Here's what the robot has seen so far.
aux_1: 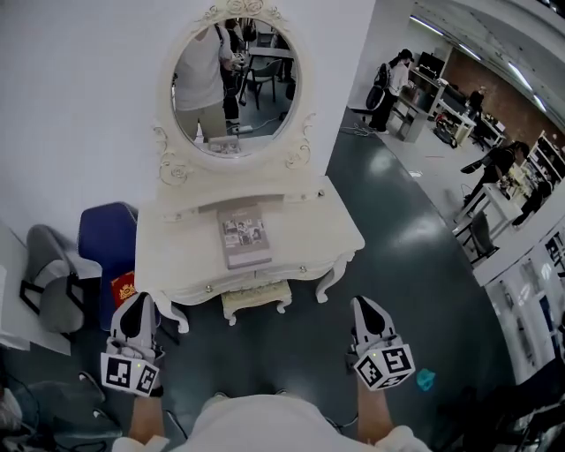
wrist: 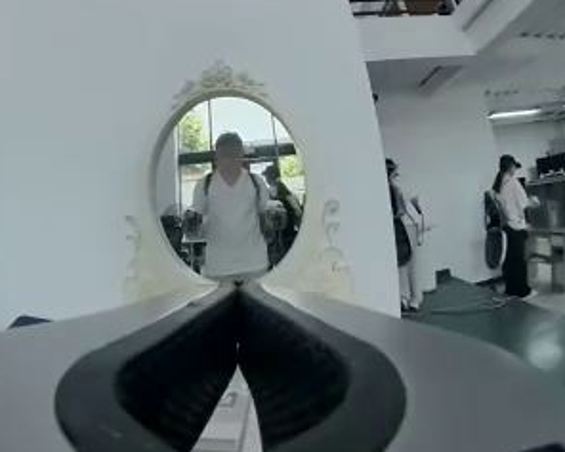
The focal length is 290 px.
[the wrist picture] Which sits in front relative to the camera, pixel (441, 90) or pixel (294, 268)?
pixel (294, 268)
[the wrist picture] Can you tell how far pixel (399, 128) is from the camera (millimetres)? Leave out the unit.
3725
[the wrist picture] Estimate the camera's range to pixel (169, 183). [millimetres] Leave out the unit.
835
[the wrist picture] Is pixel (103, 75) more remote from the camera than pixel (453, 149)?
no
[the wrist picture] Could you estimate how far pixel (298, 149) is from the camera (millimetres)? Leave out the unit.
805
